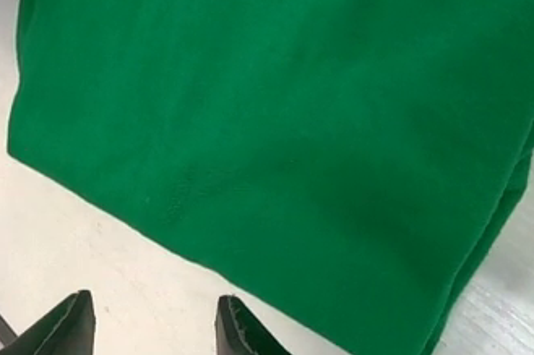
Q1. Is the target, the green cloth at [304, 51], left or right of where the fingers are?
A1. right

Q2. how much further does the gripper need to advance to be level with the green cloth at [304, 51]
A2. 9.5 cm

